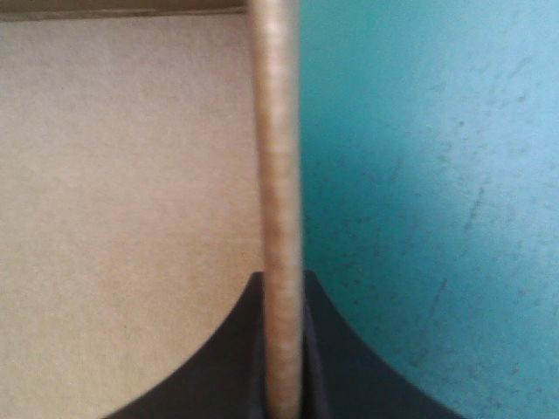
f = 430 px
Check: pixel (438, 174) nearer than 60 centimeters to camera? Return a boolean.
true
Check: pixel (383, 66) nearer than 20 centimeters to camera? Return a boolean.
false
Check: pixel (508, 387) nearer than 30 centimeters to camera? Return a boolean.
true
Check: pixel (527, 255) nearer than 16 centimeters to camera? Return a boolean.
false
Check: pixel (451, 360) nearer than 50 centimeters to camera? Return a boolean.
true
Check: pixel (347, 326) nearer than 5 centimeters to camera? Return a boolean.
false
